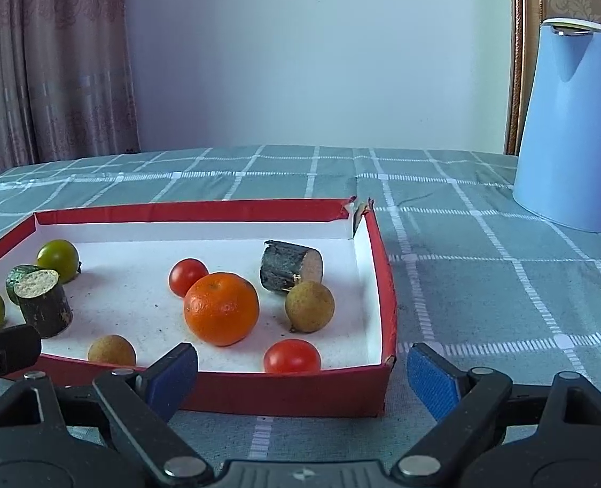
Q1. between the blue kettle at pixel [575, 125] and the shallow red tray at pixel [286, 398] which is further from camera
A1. blue kettle

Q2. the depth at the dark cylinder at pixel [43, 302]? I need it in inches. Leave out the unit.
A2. 8.3

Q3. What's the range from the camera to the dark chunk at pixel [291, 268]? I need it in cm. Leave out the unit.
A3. 24.4

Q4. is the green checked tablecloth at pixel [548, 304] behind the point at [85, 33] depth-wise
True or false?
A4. False

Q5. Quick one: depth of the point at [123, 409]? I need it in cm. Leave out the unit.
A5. 7.0

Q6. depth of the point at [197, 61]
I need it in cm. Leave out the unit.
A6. 115.7

